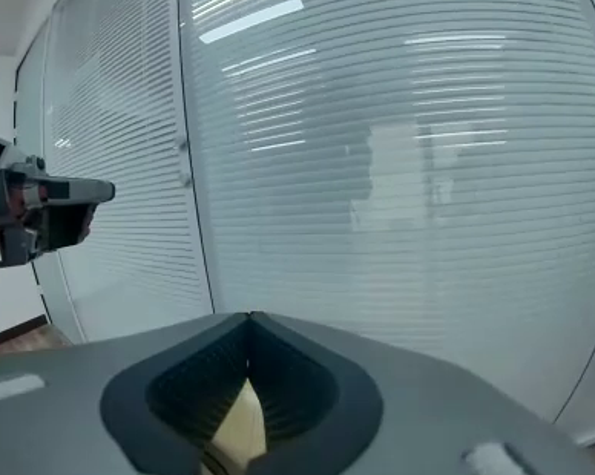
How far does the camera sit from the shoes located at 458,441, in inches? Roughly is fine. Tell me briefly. No shoes in view, so I can't say.
Does this frame include the white slatted blinds? Yes.
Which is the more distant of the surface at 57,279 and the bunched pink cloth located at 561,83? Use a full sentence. I can't find the bunched pink cloth in this picture.
